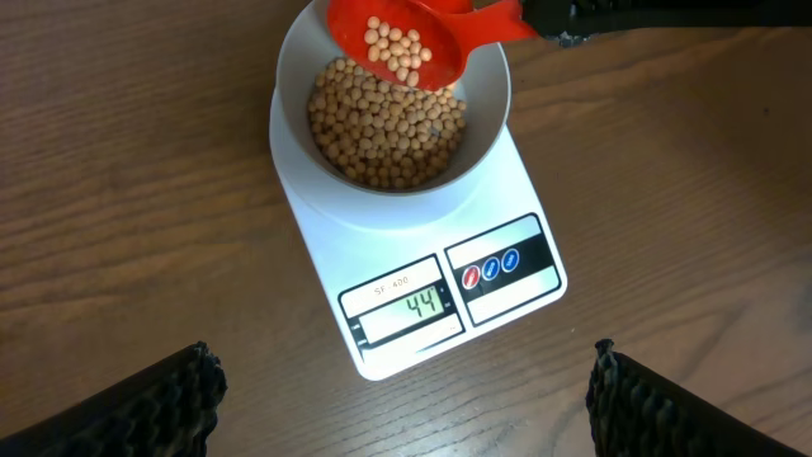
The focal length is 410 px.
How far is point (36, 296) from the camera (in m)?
0.256
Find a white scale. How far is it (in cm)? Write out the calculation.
Location: (438, 259)
Edge pixels: (305, 244), (519, 159)
Size in the image = sqrt((519 - 305)**2 + (244 - 159)**2) = 230 px
True size ~ 15.0 cm
Distance from the camera = focal length * true size / size in the image = 410 * 15.0 / 230 = 26.7 cm
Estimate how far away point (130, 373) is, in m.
0.257
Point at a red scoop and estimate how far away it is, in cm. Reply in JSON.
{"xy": [454, 32], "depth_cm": 18.2}
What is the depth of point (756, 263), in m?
0.313
